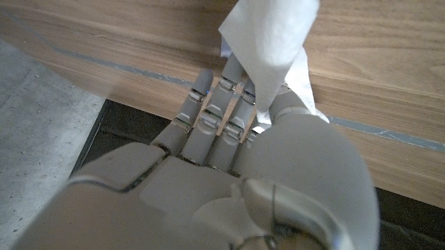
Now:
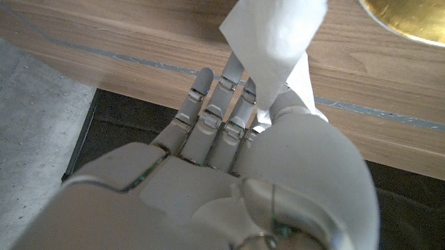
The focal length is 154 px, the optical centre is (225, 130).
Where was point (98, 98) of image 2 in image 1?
[106, 109]
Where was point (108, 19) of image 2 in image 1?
[103, 24]
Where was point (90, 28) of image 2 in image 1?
[87, 34]
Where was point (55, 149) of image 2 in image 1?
[59, 159]
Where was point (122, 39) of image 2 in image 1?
[121, 47]
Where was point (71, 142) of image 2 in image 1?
[76, 152]
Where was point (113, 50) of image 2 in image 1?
[114, 60]
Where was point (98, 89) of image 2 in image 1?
[107, 100]
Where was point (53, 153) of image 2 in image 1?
[57, 163]
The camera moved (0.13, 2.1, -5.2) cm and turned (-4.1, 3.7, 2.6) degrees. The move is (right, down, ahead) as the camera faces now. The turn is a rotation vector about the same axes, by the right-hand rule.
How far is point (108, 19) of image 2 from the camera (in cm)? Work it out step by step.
Same point in image 1: (103, 24)
Lens distortion: small, but non-square pixels can throw off triangulation
Estimated depth ≈ 22.7 cm
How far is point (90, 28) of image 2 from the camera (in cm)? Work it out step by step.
Same point in image 1: (87, 34)
Lens distortion: small, but non-square pixels can throw off triangulation
Estimated depth ≈ 25.6 cm
